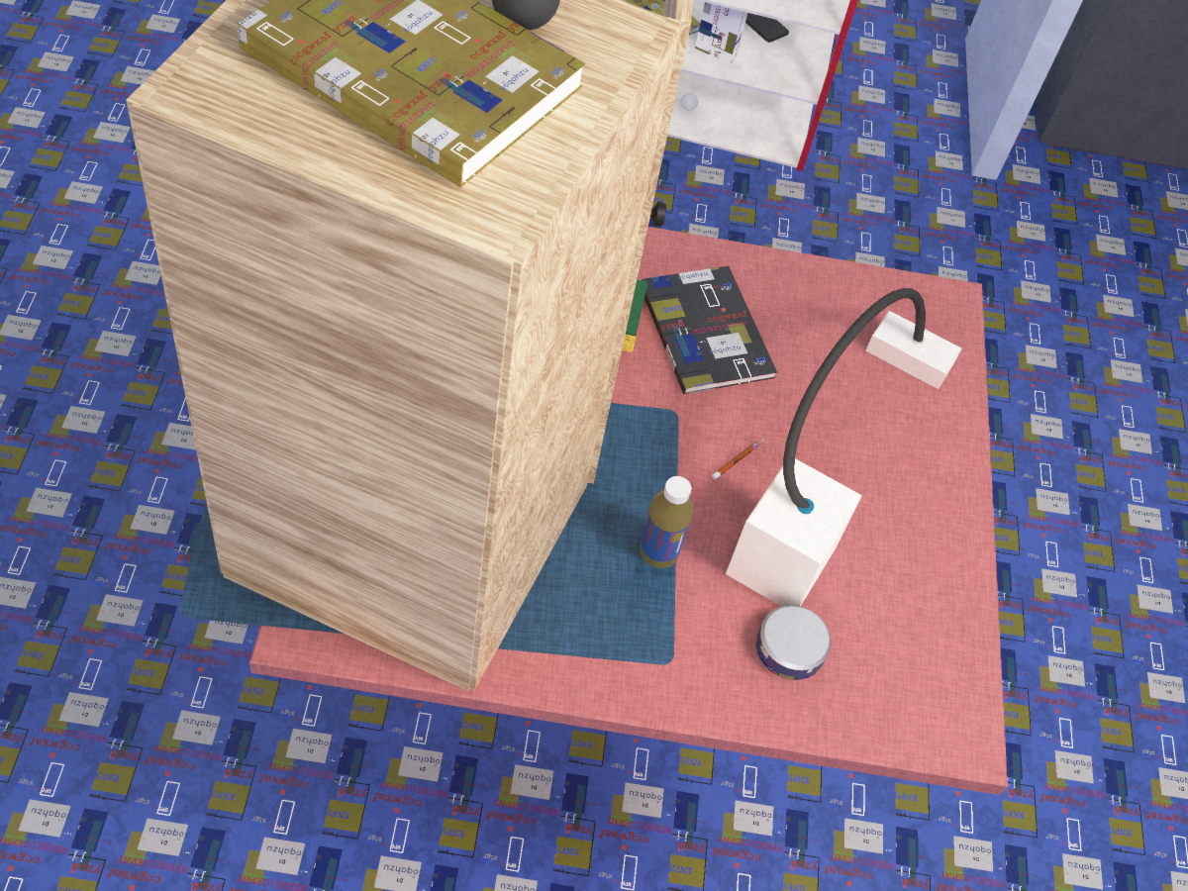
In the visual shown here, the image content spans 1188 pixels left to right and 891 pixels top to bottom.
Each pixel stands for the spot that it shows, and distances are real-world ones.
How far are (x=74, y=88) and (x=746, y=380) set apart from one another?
6.850 ft

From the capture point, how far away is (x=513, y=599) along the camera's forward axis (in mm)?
1602

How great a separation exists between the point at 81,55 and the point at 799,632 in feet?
8.15

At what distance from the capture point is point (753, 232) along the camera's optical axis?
3.26 m

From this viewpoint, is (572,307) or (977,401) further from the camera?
(977,401)

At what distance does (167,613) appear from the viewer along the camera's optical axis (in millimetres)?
2541

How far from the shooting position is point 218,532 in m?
1.57

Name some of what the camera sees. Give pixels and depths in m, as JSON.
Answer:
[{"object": "book", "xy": [419, 72], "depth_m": 1.089}, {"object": "pen", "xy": [737, 459], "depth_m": 1.827}]

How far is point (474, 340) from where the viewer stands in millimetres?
1106

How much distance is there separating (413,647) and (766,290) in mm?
765

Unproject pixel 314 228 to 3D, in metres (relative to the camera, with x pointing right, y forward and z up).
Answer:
(-0.214, 1.084, 0.167)

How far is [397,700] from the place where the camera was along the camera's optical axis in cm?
249.7

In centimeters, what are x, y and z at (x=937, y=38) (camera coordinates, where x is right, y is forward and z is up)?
(90.8, 374.3, 107.8)

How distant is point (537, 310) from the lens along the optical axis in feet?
3.70

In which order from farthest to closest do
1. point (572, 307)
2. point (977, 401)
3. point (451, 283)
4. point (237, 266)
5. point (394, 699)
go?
point (394, 699), point (977, 401), point (572, 307), point (237, 266), point (451, 283)

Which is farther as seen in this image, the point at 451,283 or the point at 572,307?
the point at 572,307

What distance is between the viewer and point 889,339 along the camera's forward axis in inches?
76.15

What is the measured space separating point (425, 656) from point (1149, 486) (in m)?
1.94
